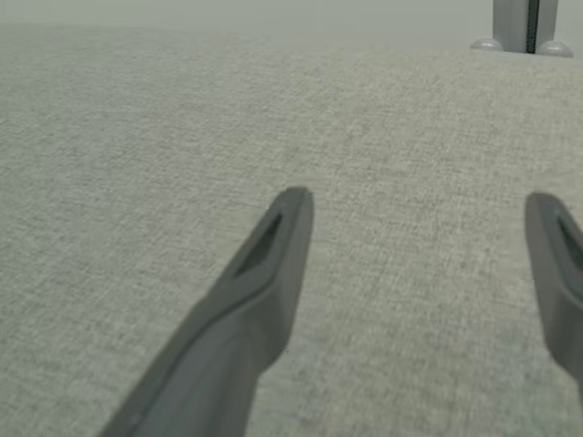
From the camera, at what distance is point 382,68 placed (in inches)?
10.11

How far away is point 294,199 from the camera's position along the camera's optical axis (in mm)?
102

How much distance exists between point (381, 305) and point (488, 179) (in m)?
0.06

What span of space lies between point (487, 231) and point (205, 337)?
3.82 inches

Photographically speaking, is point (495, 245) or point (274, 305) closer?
point (274, 305)

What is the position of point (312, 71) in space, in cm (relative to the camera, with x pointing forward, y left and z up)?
(26.5, -1.0, 7.2)

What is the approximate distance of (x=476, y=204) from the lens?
0.16m

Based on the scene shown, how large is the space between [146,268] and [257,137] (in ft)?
0.23

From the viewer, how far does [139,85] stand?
274mm

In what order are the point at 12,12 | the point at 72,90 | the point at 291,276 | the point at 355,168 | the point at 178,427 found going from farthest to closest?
the point at 12,12 → the point at 72,90 → the point at 355,168 → the point at 291,276 → the point at 178,427

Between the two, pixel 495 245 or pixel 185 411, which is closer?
pixel 185 411

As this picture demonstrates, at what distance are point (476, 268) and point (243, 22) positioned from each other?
599 mm

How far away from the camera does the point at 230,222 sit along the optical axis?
0.571ft

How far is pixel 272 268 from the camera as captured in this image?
0.288ft

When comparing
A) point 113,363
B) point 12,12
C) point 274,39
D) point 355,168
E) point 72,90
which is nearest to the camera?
point 113,363

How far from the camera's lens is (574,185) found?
156mm

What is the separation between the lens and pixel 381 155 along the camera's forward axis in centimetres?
18.8

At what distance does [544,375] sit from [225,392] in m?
0.07

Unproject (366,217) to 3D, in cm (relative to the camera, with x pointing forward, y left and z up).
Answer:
(16.3, -2.2, 0.0)

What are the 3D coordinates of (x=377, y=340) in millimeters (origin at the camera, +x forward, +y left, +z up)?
(130, -20, -29)

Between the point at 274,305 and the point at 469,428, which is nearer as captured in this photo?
the point at 274,305

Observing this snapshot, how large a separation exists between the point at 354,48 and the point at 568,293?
0.786 ft

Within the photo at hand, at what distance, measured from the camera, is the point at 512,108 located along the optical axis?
20.4 centimetres
